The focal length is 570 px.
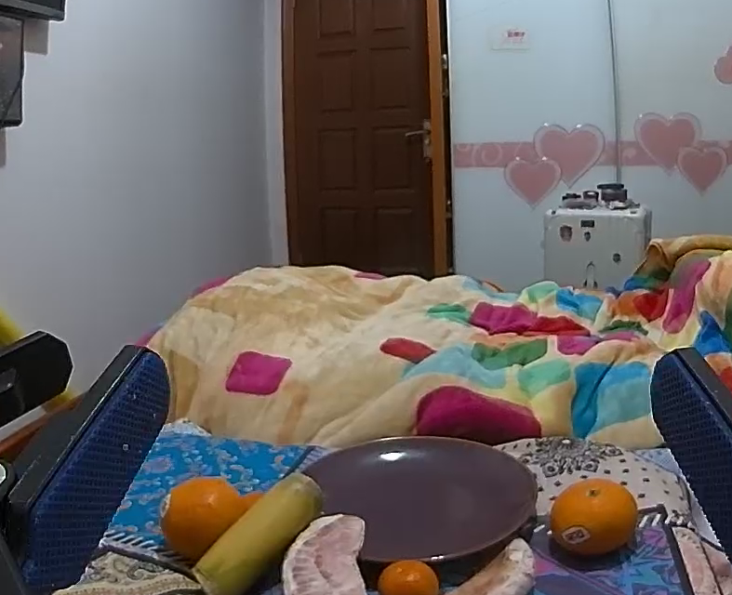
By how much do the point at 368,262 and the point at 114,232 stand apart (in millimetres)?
1494

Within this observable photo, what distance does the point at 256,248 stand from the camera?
2.99 meters

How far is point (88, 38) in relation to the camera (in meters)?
1.58

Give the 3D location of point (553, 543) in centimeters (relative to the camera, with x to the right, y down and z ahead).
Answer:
(13.1, 18.4, 37.8)

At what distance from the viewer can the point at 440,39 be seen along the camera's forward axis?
2123 mm

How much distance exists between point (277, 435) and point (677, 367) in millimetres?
687

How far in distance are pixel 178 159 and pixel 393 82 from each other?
1.22 metres

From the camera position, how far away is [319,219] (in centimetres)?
308.6

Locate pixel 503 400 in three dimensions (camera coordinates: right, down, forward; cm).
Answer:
(16.8, 13.1, 69.7)

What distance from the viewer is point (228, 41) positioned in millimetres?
2523

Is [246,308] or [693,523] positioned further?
[246,308]

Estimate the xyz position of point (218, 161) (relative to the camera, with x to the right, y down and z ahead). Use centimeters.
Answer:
(-68.6, -60.7, 253.5)

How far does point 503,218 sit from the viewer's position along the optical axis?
2250 millimetres

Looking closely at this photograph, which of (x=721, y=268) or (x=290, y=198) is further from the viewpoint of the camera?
(x=290, y=198)

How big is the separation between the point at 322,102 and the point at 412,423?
2544 millimetres

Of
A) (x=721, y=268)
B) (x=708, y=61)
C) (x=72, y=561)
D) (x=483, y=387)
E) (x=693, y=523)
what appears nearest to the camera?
(x=72, y=561)

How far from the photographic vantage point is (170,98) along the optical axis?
2111 mm

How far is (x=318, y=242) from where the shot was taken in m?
3.12

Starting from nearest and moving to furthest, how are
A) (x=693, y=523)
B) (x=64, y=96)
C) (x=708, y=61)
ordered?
(x=693, y=523)
(x=64, y=96)
(x=708, y=61)

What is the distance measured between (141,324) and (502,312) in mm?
1380

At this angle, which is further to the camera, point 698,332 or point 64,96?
point 64,96

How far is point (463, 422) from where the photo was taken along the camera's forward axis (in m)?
0.67

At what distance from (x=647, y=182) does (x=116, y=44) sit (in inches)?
81.51
